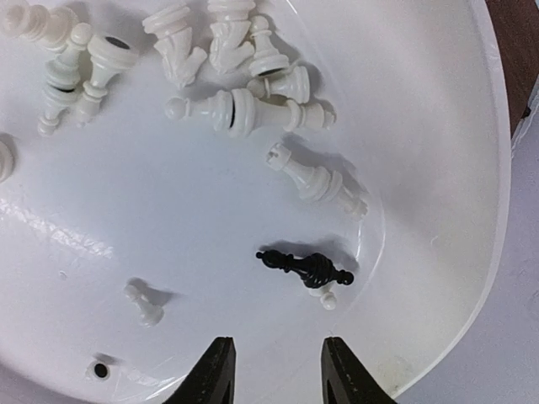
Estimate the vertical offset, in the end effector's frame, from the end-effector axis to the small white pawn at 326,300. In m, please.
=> down 0.039
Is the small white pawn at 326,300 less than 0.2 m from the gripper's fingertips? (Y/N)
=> Y
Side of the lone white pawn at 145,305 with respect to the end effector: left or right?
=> left
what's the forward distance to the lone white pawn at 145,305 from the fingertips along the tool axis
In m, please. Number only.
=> 0.043
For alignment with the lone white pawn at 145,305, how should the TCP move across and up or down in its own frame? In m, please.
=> left 0.074, down 0.024
